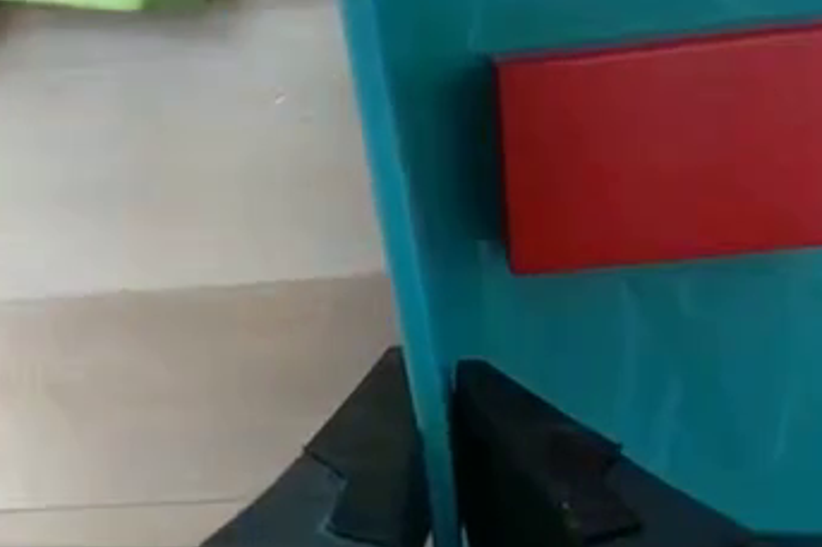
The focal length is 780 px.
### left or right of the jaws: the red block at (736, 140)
right

